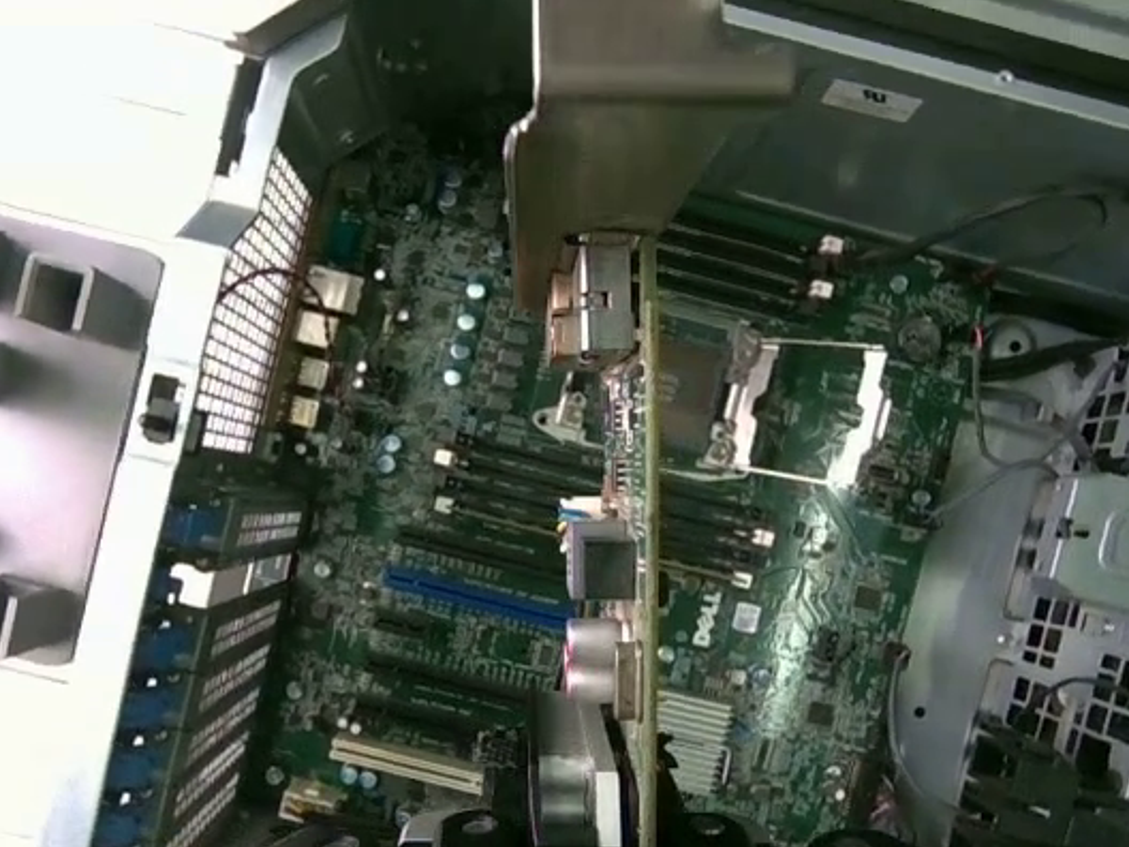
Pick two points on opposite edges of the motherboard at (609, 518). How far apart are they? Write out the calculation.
Physical size: about 30.1 cm
Endpoints: (288, 459), (917, 576)
Apparent size = sqrt((917 - 288)^2 + (576 - 459)^2) = 640 px
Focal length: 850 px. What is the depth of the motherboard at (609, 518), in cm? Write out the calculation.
Depth = focal length * physical size / apparent size = 850 * 30.1 / 640 = 40.0 cm
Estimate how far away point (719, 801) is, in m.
0.400
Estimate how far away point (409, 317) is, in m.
0.392
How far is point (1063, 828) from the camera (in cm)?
32.8
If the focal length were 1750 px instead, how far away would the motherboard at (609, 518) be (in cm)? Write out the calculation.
Depth = focal length * physical size / apparent size = 1750 * 30.1 / 640 = 82.3 cm
